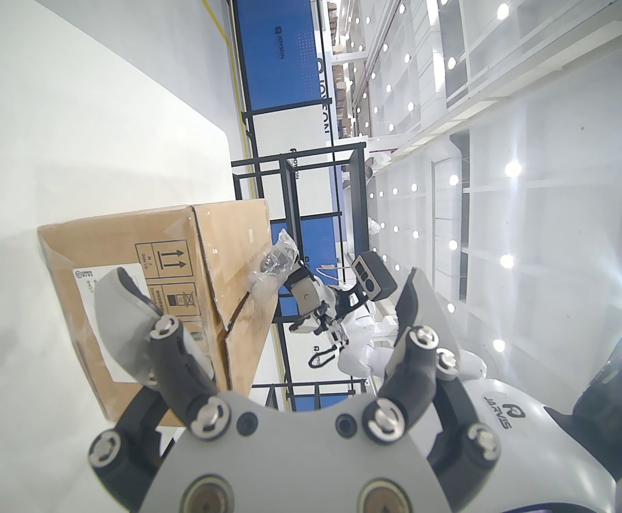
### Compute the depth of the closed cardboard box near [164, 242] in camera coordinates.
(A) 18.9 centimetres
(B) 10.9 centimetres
A

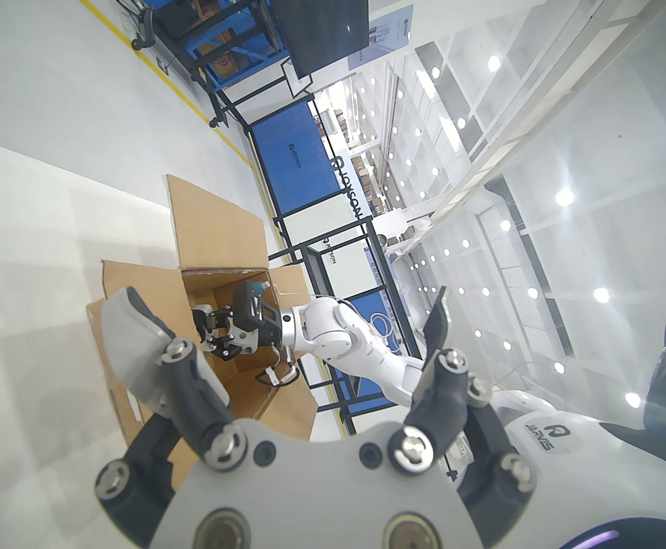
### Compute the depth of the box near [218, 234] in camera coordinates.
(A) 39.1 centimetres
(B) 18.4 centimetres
A

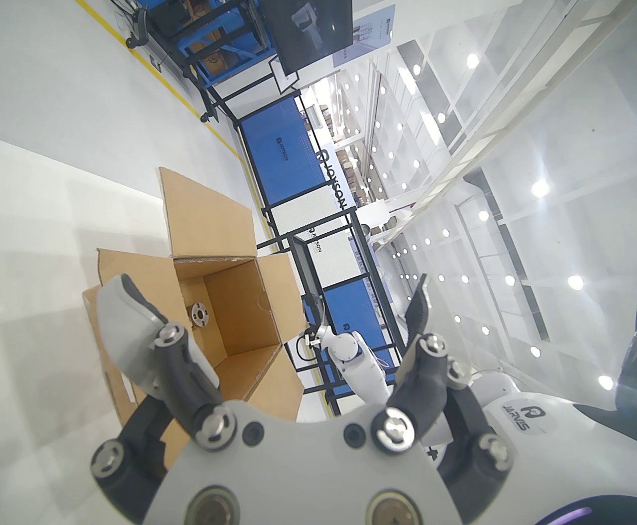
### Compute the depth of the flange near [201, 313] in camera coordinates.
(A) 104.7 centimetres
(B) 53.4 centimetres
B

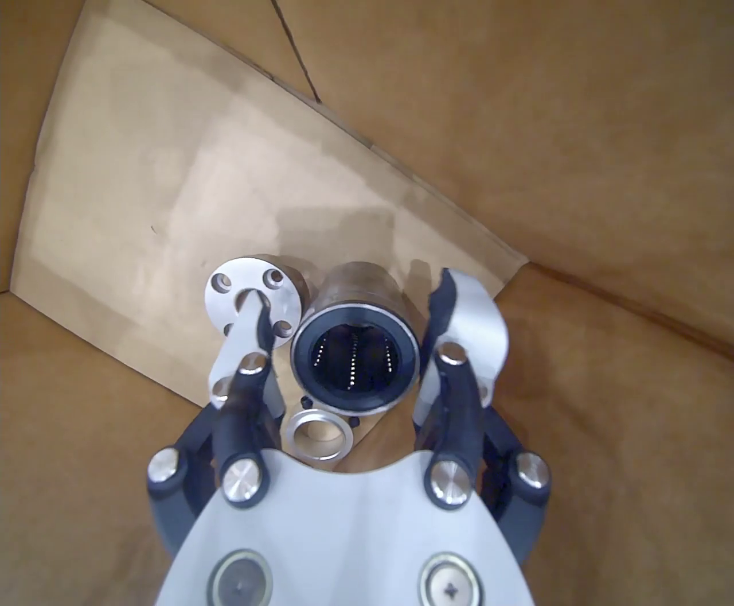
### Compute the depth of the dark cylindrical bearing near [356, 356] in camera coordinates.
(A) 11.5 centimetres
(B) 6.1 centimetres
A

